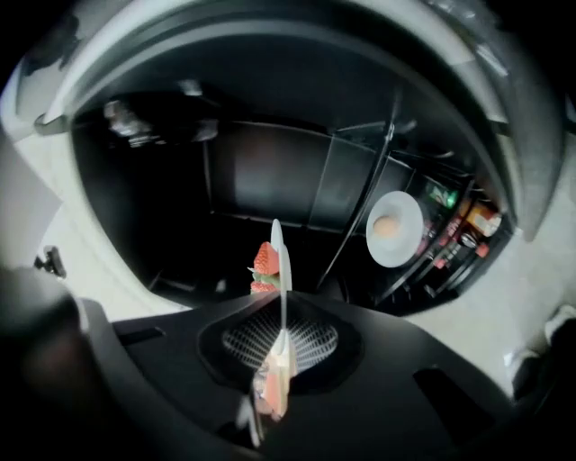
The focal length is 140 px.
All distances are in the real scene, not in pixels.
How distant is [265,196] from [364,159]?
295 millimetres

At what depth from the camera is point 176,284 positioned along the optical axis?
221mm

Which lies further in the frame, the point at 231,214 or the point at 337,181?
the point at 231,214

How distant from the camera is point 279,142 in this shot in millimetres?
303

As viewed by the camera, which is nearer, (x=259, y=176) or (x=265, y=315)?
(x=265, y=315)

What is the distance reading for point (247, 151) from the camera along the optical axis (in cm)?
31.9

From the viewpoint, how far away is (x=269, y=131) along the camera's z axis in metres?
0.288

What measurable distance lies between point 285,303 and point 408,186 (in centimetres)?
48.6

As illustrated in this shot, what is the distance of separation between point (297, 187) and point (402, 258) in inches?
11.78

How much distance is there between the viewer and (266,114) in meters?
0.246

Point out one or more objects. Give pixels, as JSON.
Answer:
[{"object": "strawberry", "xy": [264, 260]}, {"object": "plate", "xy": [277, 248]}]

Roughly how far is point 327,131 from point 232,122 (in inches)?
9.05

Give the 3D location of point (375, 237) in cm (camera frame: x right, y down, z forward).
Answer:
(19.4, 2.3, 26.4)

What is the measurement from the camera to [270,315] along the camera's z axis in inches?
3.43

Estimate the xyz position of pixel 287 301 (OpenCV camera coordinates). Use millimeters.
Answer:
(1, 58, 98)

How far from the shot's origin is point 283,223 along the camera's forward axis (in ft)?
1.431

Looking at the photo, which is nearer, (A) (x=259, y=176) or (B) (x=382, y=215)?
(B) (x=382, y=215)

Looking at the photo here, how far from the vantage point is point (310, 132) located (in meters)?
0.283
